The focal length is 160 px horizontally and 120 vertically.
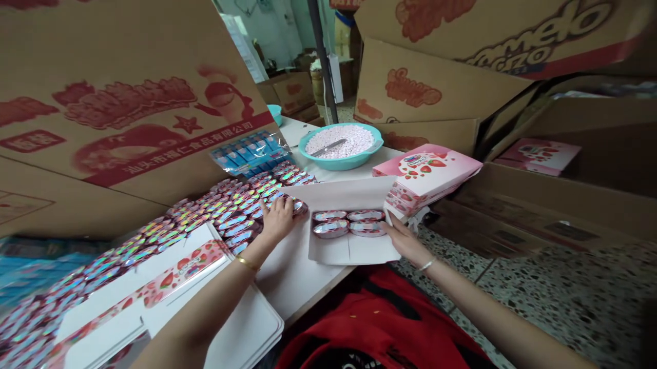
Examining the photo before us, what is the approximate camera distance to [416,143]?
0.558 meters

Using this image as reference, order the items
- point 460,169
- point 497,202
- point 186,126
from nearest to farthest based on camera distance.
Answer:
point 460,169 → point 186,126 → point 497,202

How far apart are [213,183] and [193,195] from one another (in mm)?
117

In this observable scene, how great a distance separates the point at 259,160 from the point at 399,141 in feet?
1.727

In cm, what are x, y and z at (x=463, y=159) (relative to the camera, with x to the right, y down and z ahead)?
(31.7, -7.6, 37.0)

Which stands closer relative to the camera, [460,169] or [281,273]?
[460,169]

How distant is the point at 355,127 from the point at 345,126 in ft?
0.152

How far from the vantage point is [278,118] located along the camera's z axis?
2.968 feet

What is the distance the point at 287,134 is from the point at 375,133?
1.721 feet

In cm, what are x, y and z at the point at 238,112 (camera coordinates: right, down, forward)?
(-27.1, -29.6, 49.4)

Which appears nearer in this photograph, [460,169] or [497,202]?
[460,169]

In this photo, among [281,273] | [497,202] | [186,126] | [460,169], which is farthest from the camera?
[497,202]

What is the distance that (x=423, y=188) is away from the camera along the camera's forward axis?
1.108 ft

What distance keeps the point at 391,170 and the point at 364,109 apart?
388 mm

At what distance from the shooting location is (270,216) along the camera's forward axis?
414 millimetres

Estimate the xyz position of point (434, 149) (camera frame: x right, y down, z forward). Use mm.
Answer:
(276, -119, 408)

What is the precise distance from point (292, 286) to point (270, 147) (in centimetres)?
53.8

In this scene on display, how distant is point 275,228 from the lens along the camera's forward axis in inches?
14.76

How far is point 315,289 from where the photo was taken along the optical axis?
357mm

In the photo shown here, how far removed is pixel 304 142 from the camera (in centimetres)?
64.8

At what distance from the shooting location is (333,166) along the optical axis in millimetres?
566

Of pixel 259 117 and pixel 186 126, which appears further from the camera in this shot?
pixel 259 117

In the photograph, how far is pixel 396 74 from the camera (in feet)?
1.366
